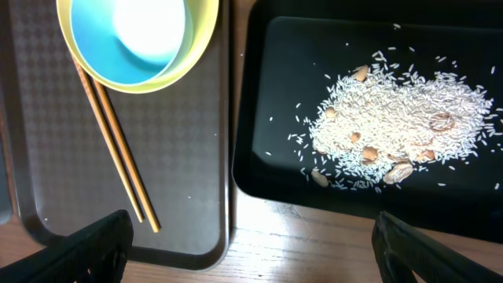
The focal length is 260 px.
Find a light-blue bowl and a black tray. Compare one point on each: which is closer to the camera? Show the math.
Light-blue bowl: pixel (128, 65), depth ≈ 28.1 cm
Black tray: pixel (301, 31), depth ≈ 25.0 cm
Compare the depths: 25.0 < 28.1
Answer: black tray
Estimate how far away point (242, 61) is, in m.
0.267
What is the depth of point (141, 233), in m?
0.328
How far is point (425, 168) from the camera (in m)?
0.246
